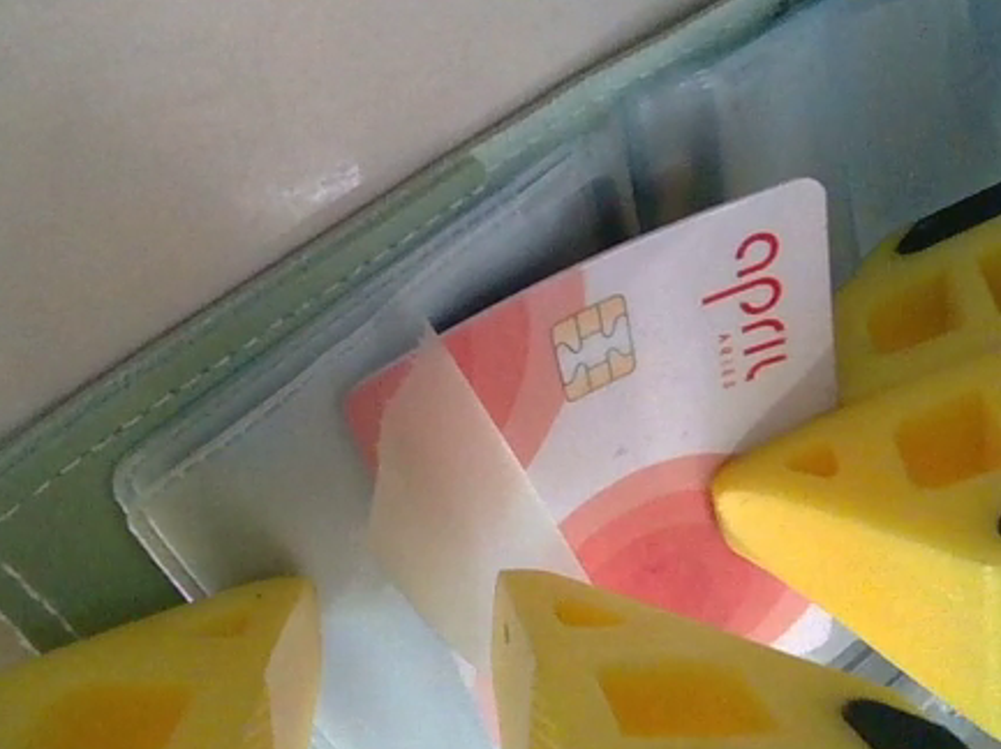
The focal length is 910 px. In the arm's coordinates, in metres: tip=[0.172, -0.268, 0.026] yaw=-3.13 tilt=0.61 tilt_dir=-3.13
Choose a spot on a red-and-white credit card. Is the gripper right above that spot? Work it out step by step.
Red-and-white credit card: pixel (660, 419)
Spot straight below the gripper: (367, 583)
Offset right in the image ≈ 0.036 m
Offset up in the image ≈ 0.012 m
Image right, in the arm's axes = (cos(yaw), sin(yaw)) = (cos(-3.13), sin(-3.13)) = (-1.000, -0.012)
Image up, in the arm's axes = (-sin(yaw), cos(yaw)) = (0.012, -1.000)
Move = offset right × image right + offset up × image up = 0.036 × (-1.000, -0.012) + 0.012 × (0.012, -1.000) = (-0.036, -0.012) m
Target = tip + move = (0.172, -0.268) + (-0.036, -0.012) = (0.136, -0.280) m
Distance to move = √((-0.036)² + (-0.012)²) = 0.038 m
Lined up (within 0.02 m)? 0.038 ≥ 0.02, so no
